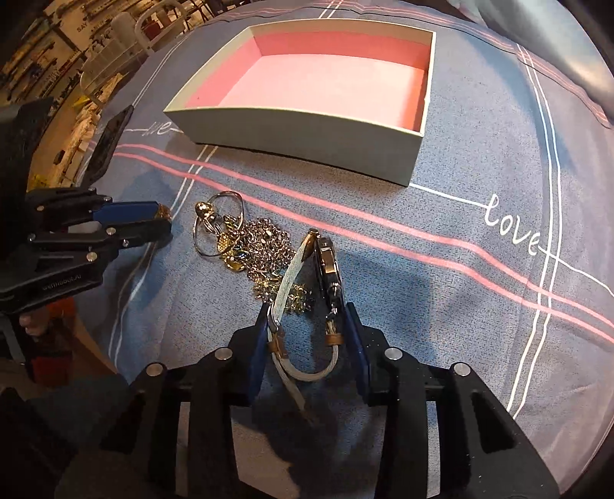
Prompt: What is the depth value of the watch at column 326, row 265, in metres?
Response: 0.109 metres.

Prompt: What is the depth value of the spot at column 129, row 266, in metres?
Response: 0.171 metres.

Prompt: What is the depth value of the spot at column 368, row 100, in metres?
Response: 0.162 metres.

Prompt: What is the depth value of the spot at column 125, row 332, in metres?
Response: 0.153 metres.

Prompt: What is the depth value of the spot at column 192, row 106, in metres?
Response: 0.174 metres.

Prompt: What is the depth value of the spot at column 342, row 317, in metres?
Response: 0.110 metres.

